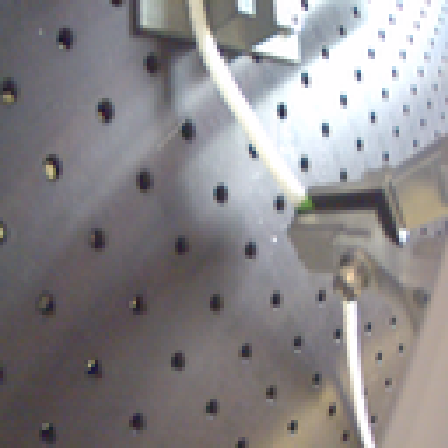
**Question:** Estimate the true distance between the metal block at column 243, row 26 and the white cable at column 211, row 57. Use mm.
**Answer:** They're about 25 millimetres apart.

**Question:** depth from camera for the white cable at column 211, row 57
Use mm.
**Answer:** Maybe 135 millimetres.

